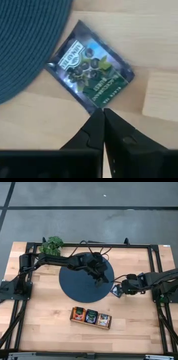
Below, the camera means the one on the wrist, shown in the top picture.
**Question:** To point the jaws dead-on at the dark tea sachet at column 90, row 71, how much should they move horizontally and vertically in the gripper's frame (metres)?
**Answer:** 0.011 meters to the left, 0.016 meters up

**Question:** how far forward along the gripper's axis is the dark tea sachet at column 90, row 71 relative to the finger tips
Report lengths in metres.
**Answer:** ~0.059 meters

